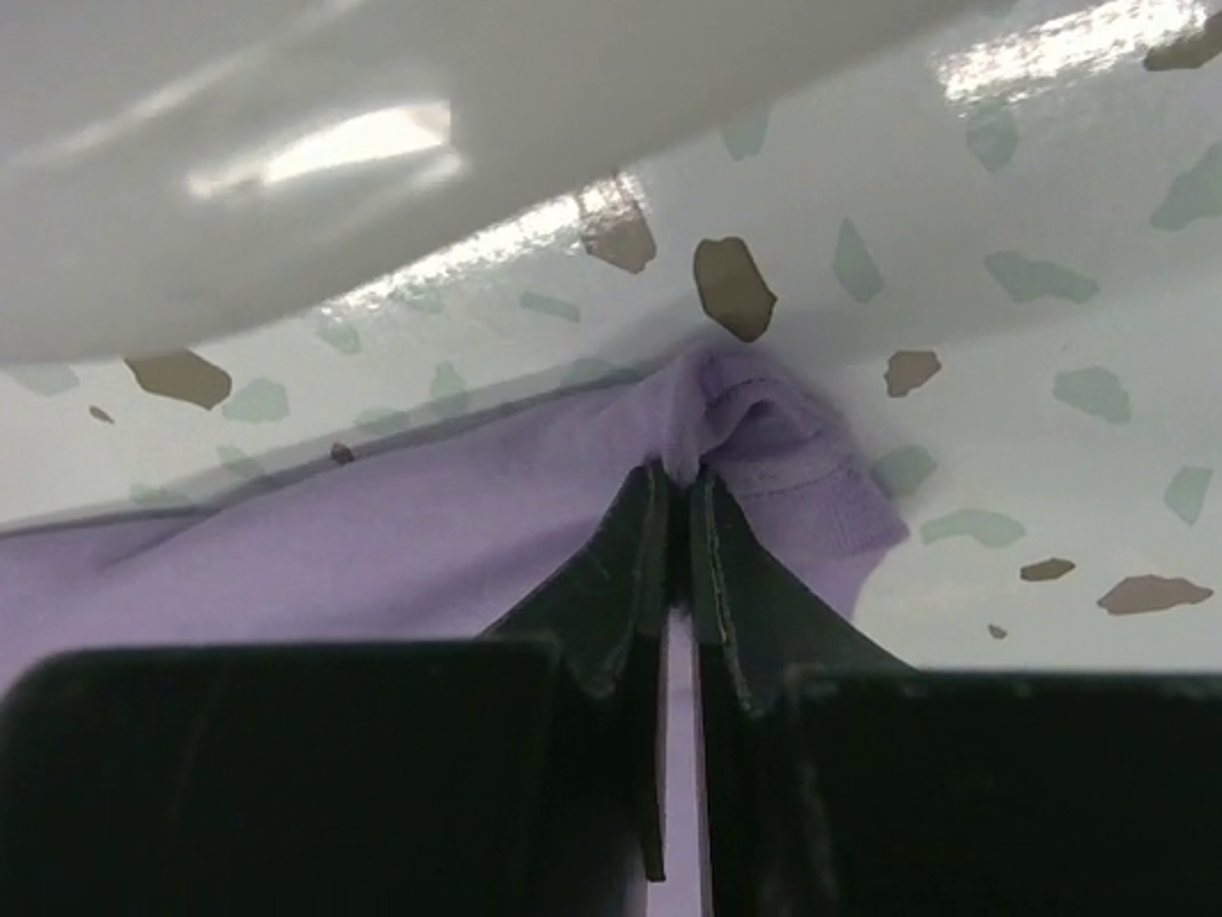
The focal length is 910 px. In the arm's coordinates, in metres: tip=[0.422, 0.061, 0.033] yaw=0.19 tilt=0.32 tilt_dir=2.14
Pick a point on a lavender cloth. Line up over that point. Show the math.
Lavender cloth: at (423, 538)
Spot straight below the gripper: (689, 445)
Error right in the image ≈ -0.056 m
Error up in the image ≈ -0.032 m
Image right, in the arm's axes = (cos(yaw), sin(yaw)) = (cos(0.19), sin(0.19)) = (0.982, 0.189)
Image up, in the arm's axes = (-sin(yaw), cos(yaw)) = (-0.189, 0.982)
Move = error right · image right + error up · image up = -0.056 · (0.982, 0.189) + (-0.032) · (-0.189, 0.982) = (-0.049, -0.042) m
New position = tip + move = (0.422, 0.061) + (-0.049, -0.042) = (0.373, 0.019) m
Distance to move = √((-0.049)² + (-0.042)²) = 0.065 m
Lined up before the move (within 0.02 m)? 0.065 ≥ 0.02, so no
